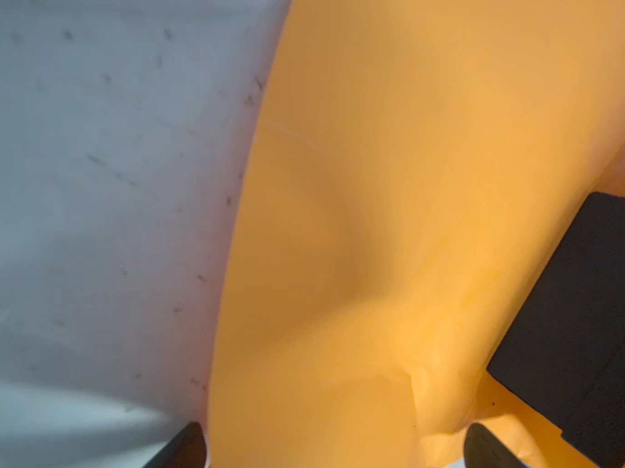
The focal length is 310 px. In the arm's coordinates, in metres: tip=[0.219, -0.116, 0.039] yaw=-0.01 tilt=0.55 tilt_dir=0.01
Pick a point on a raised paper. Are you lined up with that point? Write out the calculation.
Raised paper: pixel (381, 187)
Spot straight below the gripper: (296, 382)
Gap right in the picture ~ 0.031 m
Gap up in the picture ~ 0.065 m
Picture right, in the arm's axes = (cos(yaw), sin(yaw)) = (cos(-0.01), sin(-0.01)) = (1.000, -0.010)
Picture up, in the arm's axes = (-sin(yaw), cos(yaw)) = (0.010, 1.000)
Move = gap right * picture right + gap up * picture up = 0.031 * (1.000, -0.010) + 0.065 * (0.010, 1.000) = (0.032, 0.065) m
Goal = tip + move = (0.219, -0.116) + (0.032, 0.065) = (0.251, -0.051) m
Distance to move = sqrt(0.032**2 + 0.065**2) = 0.072 m
Lined up (within 0.02 m)? 0.072 >= 0.02, so no
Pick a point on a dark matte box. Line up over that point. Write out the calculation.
Dark matte box: pixel (609, 319)
Spot straight below the gripper: (296, 382)
Gap right in the picture ~ 0.168 m
Gap up in the picture ~ -0.010 m (as if seen from straight overhead; perspective puts the point's pixel above the landing spot)
Picture right, in the arm's axes = (cos(yaw), sin(yaw)) = (cos(-0.01), sin(-0.01)) = (1.000, -0.010)
Picture up, in the arm's axes = (-sin(yaw), cos(yaw)) = (0.010, 1.000)
Move = gap right * picture right + gap up * picture up = 0.168 * (1.000, -0.010) + (-0.010) * (0.010, 1.000) = (0.168, -0.012) m
Goal = tip + move = (0.219, -0.116) + (0.168, -0.012) = (0.387, -0.128) m
Distance to move = sqrt(0.168**2 + (-0.012)**2) = 0.168 m
Lined up before the move (within 0.02 m)? 0.168 >= 0.02, so no
